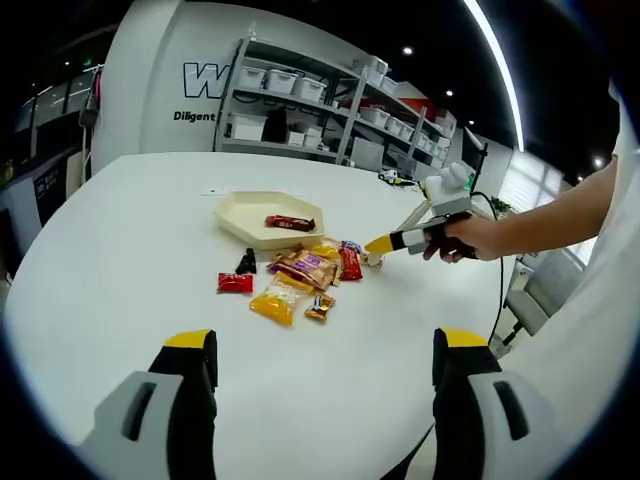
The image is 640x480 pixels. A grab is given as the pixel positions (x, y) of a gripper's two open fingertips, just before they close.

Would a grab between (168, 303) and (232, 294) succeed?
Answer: No

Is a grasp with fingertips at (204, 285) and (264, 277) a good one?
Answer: Yes

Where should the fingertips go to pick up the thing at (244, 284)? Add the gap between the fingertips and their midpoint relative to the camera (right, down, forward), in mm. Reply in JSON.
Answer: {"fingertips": [[212, 282], [259, 284]], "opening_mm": 62, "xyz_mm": [-111, 54, 246]}

